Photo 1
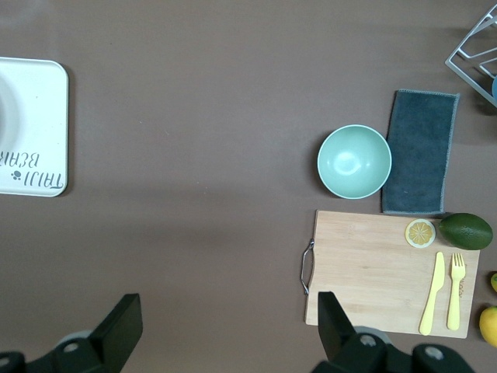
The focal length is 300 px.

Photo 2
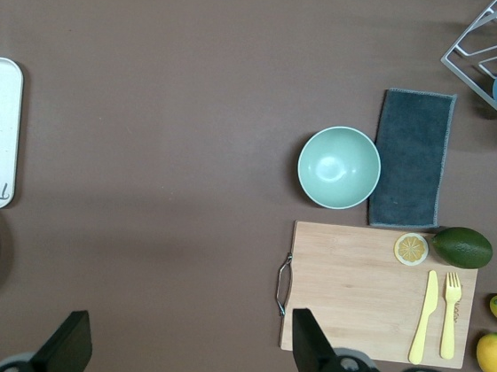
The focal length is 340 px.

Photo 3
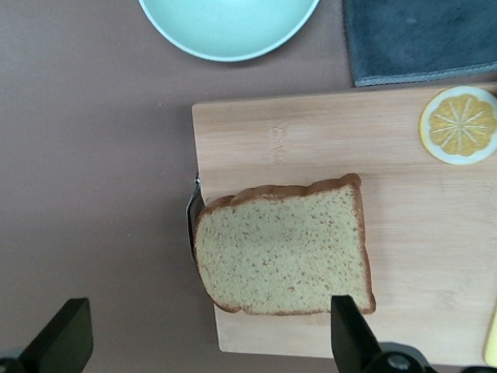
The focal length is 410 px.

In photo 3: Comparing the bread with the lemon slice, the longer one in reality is the bread.
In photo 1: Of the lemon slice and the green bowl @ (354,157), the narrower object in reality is the lemon slice.
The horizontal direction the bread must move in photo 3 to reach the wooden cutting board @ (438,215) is right.
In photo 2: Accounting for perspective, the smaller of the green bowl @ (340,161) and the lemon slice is the lemon slice.
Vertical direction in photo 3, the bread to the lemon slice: up.
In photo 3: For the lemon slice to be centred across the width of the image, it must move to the left.
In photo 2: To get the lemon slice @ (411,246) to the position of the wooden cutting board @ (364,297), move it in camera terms 0.078 metres left, 0.091 metres down and 0.009 metres forward.
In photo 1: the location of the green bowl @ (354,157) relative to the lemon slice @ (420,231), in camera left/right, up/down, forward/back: 0.133 metres left, 0.143 metres up and 0.009 metres back
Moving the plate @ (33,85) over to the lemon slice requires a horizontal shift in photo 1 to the right.
